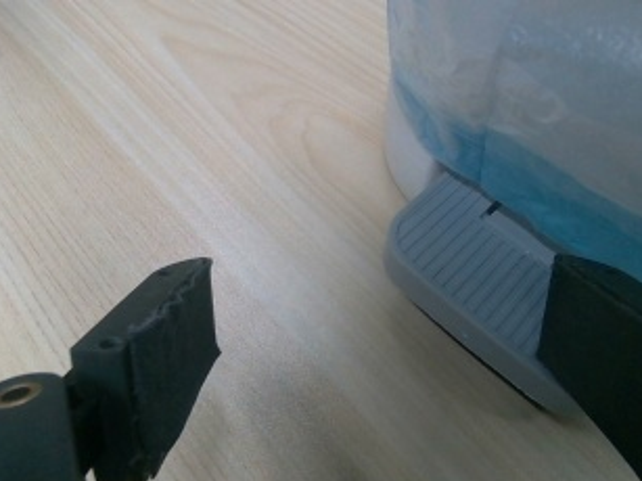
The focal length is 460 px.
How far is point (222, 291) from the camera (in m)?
0.13
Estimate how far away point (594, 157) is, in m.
0.08
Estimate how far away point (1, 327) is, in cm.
12.0
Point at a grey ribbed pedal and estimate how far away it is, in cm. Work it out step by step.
Pixel: (467, 262)
Endpoints: (462, 344), (544, 245)
Apparent span = sqrt((544 - 462)^2 + (344 - 245)^2) = 129 px
Real span: about 3.3 cm
Depth = focal length * real span / apparent span = 460 * 3.3 / 129 = 11.8 cm
